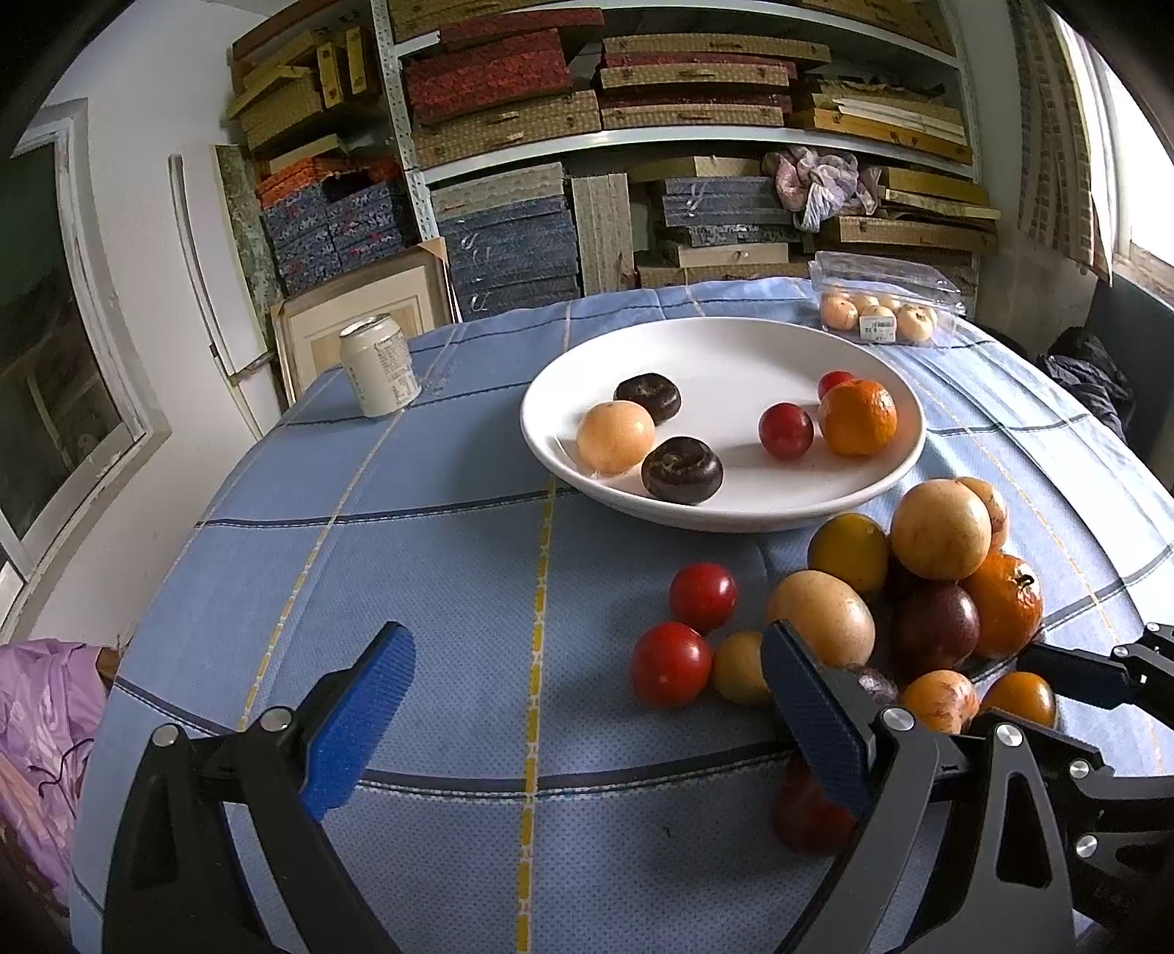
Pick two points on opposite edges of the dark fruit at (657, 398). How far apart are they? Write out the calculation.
Real size ≈ 3.9 cm
Edge pixels: (626, 380), (678, 411)
Apparent size = √((678 - 626)² + (411 - 380)²) = 61 px
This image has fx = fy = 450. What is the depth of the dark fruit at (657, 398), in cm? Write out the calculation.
Depth = focal length × real size / apparent size = 450 × 3.9 / 61 = 28.8 cm
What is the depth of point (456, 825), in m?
0.126
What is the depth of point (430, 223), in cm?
109.8
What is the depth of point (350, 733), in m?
0.073
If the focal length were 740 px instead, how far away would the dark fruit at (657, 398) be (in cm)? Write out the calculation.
Depth = focal length × real size / apparent size = 740 × 3.9 / 61 = 47.3 cm
